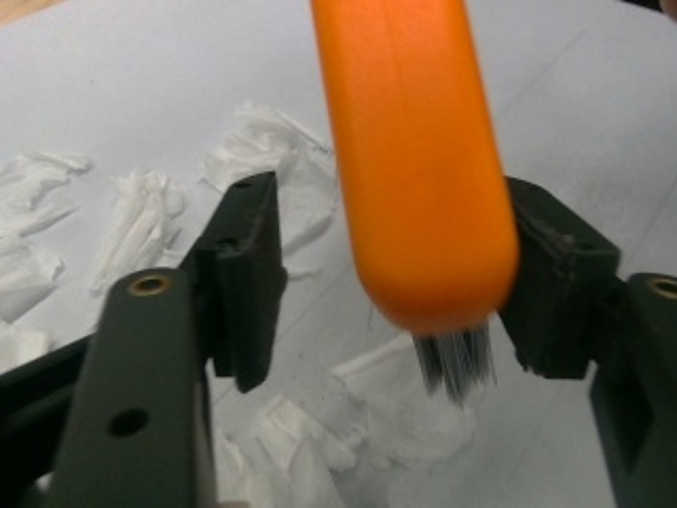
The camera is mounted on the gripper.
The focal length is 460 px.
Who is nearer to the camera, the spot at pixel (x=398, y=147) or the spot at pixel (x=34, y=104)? The spot at pixel (x=398, y=147).
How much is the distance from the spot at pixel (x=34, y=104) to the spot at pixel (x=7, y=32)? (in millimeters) 87 mm.
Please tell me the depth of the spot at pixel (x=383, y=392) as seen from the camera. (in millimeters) 156 mm.
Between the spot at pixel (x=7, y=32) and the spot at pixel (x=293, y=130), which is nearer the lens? The spot at pixel (x=293, y=130).
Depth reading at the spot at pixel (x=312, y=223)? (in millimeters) 207 mm.
